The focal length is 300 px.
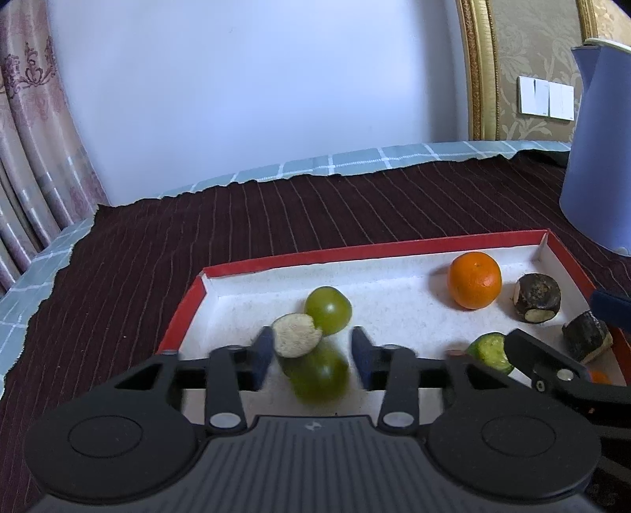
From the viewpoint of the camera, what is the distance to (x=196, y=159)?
0.822 m

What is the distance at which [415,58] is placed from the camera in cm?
56.0

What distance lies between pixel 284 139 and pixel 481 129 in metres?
0.511

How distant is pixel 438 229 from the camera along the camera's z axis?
290 millimetres

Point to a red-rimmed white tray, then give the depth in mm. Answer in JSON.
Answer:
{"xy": [367, 249], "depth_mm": 232}

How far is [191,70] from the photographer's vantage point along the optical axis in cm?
64.0

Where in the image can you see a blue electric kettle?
(600, 158)

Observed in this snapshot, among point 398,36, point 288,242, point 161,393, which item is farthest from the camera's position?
point 398,36

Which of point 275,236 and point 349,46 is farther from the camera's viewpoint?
point 349,46

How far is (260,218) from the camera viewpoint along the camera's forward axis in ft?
1.225

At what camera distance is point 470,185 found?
349 mm

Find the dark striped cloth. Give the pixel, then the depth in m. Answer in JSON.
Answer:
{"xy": [276, 221], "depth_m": 0.358}

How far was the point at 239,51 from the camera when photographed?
604 mm

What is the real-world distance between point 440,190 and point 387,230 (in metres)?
0.113

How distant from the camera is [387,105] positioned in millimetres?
658

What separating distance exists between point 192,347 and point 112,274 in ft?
0.756

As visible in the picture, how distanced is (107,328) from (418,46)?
2.665 ft

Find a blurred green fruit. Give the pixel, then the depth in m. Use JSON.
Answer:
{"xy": [318, 375], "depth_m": 0.160}

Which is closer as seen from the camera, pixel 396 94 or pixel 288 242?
pixel 288 242

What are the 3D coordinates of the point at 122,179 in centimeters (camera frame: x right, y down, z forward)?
(-69.7, -30.5, 88.7)

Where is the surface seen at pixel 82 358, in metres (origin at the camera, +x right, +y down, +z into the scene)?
(-0.247, 0.102, 0.232)
